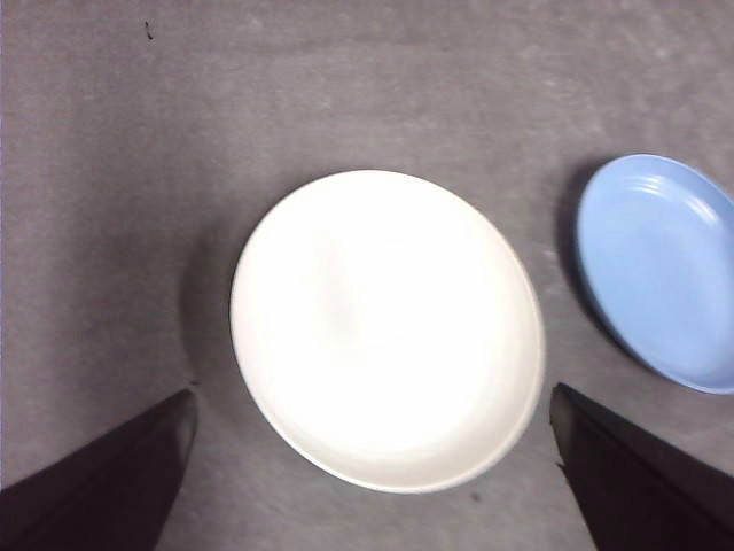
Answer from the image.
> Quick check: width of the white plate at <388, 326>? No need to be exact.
20 cm
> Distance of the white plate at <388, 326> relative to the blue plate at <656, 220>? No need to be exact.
27 cm
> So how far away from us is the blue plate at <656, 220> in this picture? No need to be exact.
45 cm
